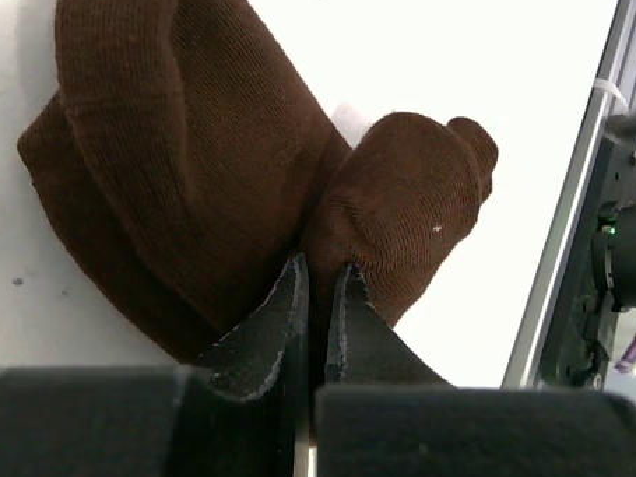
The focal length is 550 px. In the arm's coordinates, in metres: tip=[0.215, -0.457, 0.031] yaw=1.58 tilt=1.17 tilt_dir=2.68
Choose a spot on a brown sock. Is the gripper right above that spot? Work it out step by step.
Brown sock: pixel (183, 150)
Spot straight below the gripper: (328, 274)
Offset right in the image: about -0.044 m
Offset up in the image: about 0.027 m
Image right, in the arm's axes = (cos(yaw), sin(yaw)) = (cos(1.58), sin(1.58)) = (-0.009, 1.000)
Image up, in the arm's axes = (-sin(yaw), cos(yaw)) = (-1.000, -0.009)
Move = offset right * image right + offset up * image up = -0.044 * (-0.009, 1.000) + 0.027 * (-1.000, -0.009) = (-0.027, -0.044) m
Goal = tip + move = (0.215, -0.457) + (-0.027, -0.044) = (0.188, -0.501) m
Length of the move = sqrt((-0.027)^2 + (-0.044)^2) = 0.052 m
Lined up (within 0.02 m)? 0.052 >= 0.02, so no
